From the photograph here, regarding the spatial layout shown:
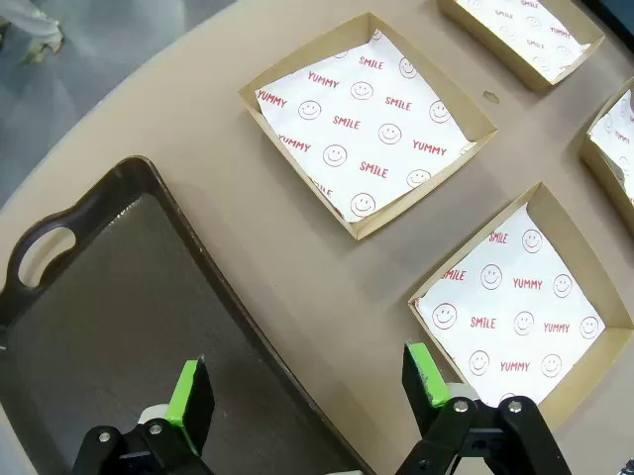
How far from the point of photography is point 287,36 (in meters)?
0.289

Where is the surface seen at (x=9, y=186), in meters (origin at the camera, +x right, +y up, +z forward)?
(-1.081, 0.209, 0.954)

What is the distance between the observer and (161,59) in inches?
11.81

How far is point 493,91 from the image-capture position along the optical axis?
0.866 feet

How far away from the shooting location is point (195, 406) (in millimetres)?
107

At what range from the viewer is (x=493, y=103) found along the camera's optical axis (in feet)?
0.861

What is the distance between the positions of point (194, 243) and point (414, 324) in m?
0.163

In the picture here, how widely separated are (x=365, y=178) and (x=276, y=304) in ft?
0.361

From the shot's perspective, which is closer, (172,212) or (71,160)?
(172,212)

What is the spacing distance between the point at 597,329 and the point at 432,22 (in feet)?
1.009

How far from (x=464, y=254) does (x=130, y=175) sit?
0.260 metres

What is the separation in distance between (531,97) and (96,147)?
402 millimetres

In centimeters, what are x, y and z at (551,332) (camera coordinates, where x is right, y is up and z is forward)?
(18.5, -6.7, 22.7)

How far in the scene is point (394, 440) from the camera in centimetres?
22.6

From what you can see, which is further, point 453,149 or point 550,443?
point 453,149

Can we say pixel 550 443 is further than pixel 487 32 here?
No

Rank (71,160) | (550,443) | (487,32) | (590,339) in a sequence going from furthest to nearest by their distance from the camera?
1. (71,160)
2. (487,32)
3. (590,339)
4. (550,443)

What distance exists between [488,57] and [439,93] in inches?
3.43

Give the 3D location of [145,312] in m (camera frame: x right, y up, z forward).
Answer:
(-0.127, -0.052, 0.252)

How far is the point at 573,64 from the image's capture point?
25.5 cm

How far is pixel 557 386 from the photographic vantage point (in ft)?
0.715

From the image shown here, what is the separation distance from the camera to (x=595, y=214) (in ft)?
0.782

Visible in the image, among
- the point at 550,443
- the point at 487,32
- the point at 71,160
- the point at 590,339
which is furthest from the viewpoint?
the point at 71,160
